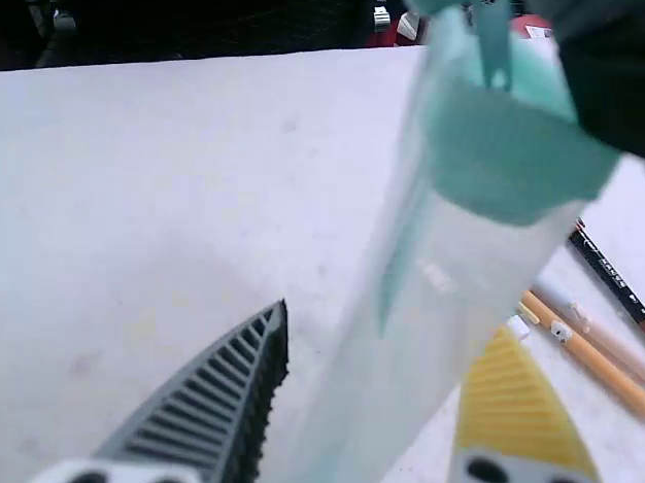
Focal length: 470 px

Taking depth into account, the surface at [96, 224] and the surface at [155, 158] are 2.5 in apart.
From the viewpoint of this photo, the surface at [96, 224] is 11.5 in away.
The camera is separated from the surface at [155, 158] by 13.0 in.
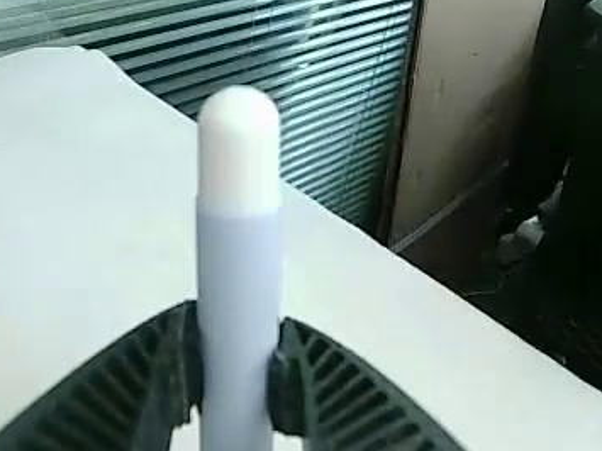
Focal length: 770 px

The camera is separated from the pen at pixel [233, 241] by 4.8 in.
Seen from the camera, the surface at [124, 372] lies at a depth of 4.5 in.
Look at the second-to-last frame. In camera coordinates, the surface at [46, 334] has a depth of 9.8 in.
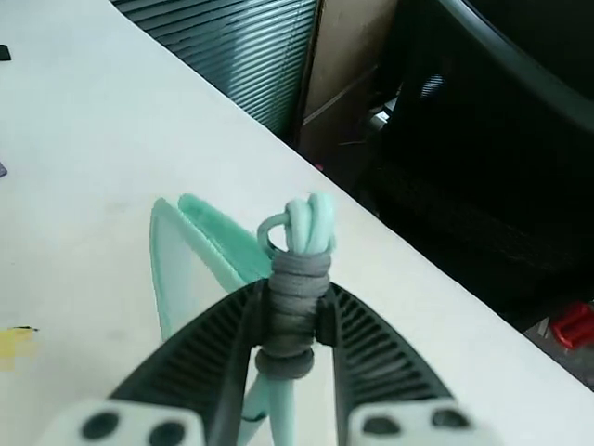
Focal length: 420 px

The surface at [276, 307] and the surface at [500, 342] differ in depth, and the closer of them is the surface at [276, 307].
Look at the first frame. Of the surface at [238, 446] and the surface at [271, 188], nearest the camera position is the surface at [238, 446].
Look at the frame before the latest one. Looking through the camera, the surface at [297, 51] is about 39.3 in away.
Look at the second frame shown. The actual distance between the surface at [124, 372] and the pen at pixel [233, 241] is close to 1.0 in.
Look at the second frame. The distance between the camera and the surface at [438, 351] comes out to 20.8 in.
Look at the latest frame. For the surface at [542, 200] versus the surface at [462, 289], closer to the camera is the surface at [462, 289].
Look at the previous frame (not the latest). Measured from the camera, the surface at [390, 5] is 43.3 in away.
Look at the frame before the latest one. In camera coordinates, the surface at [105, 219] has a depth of 20.4 in.
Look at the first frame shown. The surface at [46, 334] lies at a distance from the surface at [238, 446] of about 8.1 in.
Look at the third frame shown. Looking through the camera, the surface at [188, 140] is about 19.8 in away.
